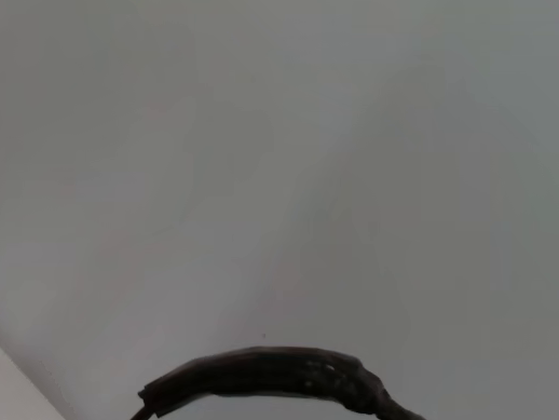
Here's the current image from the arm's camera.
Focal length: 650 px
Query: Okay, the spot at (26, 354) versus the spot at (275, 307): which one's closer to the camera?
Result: the spot at (275, 307)
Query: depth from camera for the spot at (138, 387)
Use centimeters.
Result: 51.2 centimetres
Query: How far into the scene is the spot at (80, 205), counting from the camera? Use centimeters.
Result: 57.7 centimetres
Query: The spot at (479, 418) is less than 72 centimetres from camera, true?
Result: yes
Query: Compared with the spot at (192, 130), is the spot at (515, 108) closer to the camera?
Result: yes
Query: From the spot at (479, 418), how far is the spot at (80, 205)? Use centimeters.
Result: 37.0 centimetres
